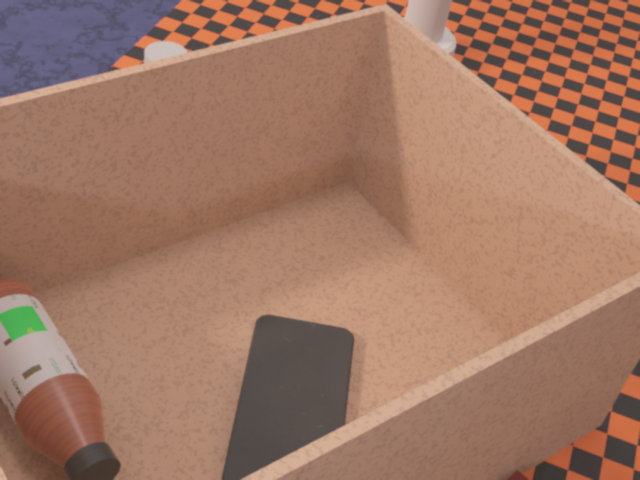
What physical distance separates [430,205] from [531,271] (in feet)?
0.348

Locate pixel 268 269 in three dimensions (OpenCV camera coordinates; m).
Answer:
(-0.040, 0.023, 0.726)

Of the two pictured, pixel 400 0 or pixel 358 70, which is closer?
pixel 358 70

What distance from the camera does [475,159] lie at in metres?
0.673

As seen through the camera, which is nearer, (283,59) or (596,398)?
(596,398)

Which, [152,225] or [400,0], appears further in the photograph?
[400,0]

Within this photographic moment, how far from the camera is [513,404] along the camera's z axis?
20.61 inches

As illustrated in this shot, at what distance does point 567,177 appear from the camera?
1.990ft

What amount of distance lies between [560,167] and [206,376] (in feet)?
0.897

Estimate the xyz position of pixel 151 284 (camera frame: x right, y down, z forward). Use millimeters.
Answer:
(-124, 33, 698)

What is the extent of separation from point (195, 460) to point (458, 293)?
253 mm

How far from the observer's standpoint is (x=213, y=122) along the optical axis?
0.672m

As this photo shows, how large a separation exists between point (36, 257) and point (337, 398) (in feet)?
0.751

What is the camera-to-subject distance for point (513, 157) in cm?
64.1

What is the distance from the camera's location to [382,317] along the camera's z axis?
707 millimetres

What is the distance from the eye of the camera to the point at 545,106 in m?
0.955

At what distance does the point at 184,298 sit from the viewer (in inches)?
27.27

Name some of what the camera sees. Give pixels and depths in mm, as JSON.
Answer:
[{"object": "bottle", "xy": [50, 389], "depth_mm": 559}]
